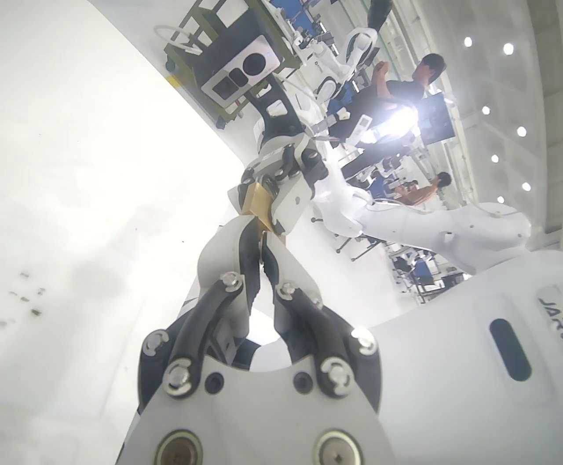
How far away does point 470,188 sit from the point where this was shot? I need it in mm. 4735 mm
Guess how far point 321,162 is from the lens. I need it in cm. 17.5 cm
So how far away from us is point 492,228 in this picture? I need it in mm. 342 mm
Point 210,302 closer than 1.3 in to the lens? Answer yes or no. no
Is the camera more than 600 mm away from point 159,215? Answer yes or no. no
